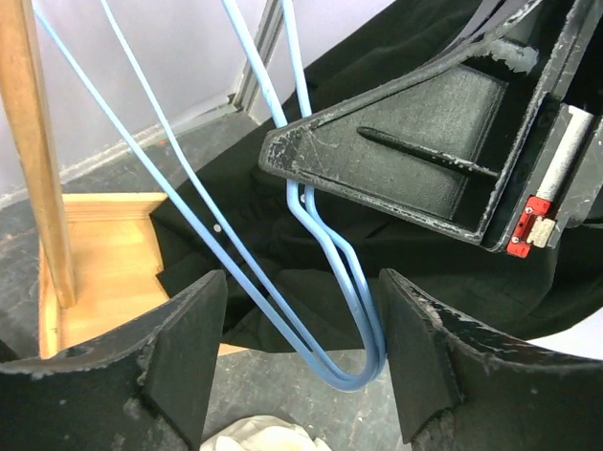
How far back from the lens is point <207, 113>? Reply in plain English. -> Close to 76.0 centimetres.
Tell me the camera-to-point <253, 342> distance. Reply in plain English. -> Around 43.1 centimetres.
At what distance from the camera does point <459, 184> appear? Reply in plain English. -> The camera is 13.5 centimetres from point <459, 184>.
